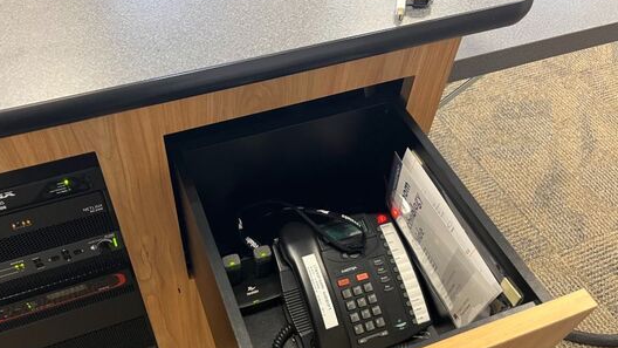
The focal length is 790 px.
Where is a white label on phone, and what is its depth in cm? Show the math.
Location: (321, 291)
Endpoints: (308, 256), (332, 326)
Apparent size = sqrt((332 - 308)^2 + (326 - 256)^2) = 74 px
Physical size ≈ 9.8 cm
Depth = focal length * physical size / apparent size = 790 * 9.8 / 74 = 104.6 cm
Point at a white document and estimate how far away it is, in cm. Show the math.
Location: (439, 241)
Endpoints: (397, 157), (479, 312)
Apparent size = sqrt((479 - 397)^2 + (312 - 157)^2) = 175 px
Physical size ≈ 22.4 cm
Depth = focal length * physical size / apparent size = 790 * 22.4 / 175 = 101.1 cm
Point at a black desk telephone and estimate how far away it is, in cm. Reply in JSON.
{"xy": [344, 291], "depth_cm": 105.8}
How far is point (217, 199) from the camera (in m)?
1.13
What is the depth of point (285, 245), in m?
1.08
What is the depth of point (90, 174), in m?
0.96
